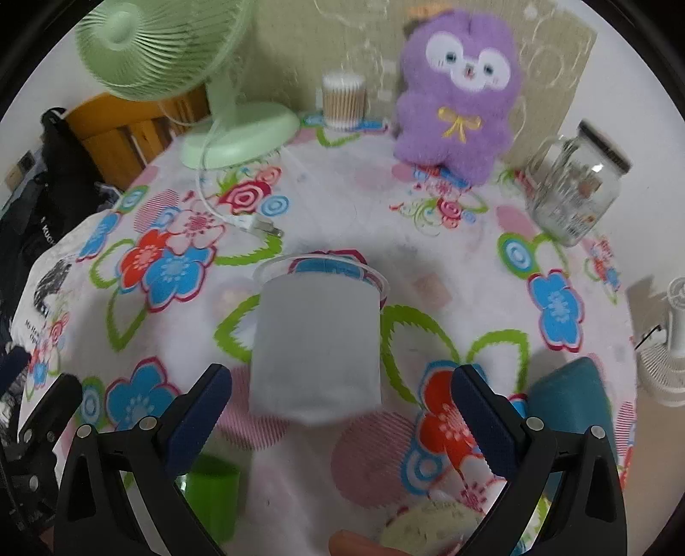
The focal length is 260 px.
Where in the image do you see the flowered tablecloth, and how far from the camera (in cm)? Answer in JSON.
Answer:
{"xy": [385, 240], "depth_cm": 21.6}

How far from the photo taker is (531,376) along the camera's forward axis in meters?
0.16

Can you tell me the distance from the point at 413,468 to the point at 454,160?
0.29 metres

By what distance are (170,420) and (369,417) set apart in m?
0.12

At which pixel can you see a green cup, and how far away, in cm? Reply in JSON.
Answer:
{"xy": [212, 496], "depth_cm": 9.0}

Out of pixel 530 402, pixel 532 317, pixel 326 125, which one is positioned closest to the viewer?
pixel 530 402

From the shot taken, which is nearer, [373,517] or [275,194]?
[373,517]

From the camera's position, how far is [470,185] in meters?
0.26

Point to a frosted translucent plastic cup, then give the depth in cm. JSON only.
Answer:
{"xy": [317, 338], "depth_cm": 11.2}

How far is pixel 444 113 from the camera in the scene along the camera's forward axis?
20.4cm

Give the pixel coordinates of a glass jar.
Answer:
(574, 193)

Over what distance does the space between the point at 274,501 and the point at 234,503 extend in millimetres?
29

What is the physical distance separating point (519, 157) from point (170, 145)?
0.54 metres

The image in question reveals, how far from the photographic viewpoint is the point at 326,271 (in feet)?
0.65

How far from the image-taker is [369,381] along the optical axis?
0.12 meters

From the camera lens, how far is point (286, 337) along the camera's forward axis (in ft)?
0.37

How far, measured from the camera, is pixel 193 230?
217 mm

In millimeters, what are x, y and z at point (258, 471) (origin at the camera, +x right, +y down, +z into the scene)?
(-51, 111, 130)

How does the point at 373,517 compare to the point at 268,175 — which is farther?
the point at 268,175

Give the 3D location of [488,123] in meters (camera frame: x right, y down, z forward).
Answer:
(0.150, -0.172, 0.197)

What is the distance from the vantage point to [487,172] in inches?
9.75
